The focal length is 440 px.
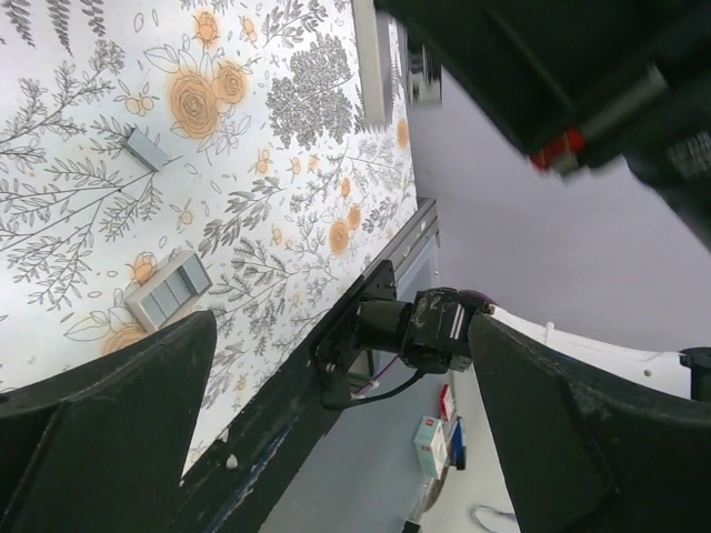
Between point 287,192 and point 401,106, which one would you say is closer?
point 287,192

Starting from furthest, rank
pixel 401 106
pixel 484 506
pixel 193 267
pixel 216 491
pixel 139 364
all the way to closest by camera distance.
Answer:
pixel 484 506 → pixel 401 106 → pixel 216 491 → pixel 193 267 → pixel 139 364

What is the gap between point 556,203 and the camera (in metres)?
0.636

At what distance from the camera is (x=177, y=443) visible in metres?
0.117

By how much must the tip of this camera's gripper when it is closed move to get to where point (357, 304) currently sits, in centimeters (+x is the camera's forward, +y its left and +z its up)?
(36.7, -1.4, -2.2)

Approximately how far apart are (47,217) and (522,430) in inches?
9.42

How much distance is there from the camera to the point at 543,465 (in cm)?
9.4

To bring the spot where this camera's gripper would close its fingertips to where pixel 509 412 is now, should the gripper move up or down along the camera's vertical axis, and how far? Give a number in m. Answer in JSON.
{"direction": "down", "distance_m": 0.019}

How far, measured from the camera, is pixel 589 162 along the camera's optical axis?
0.160 m

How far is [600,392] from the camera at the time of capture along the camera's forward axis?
0.079 meters

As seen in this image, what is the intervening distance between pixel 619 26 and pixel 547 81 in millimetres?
25

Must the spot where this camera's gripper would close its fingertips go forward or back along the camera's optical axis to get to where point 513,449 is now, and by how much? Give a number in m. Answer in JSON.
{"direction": "back", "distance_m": 0.038}

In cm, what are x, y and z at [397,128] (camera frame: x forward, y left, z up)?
(58.9, -6.8, 19.3)

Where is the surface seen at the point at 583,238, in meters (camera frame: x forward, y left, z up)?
(0.643, -0.352, 0.048)

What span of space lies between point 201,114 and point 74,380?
25.9 cm

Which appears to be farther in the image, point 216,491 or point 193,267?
point 216,491

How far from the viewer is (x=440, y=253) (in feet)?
2.569

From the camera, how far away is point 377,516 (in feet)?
2.133

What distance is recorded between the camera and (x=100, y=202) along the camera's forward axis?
0.809ft

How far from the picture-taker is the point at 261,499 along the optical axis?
1.307ft

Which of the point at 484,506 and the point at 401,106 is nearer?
the point at 401,106

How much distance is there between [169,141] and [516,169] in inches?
20.20

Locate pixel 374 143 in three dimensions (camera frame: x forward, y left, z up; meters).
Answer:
(0.536, -0.035, 0.156)

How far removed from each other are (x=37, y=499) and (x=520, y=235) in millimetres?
710

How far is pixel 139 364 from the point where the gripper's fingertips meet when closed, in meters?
0.070

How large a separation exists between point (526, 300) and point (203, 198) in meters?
0.604

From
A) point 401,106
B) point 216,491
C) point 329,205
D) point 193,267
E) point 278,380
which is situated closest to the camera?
point 193,267
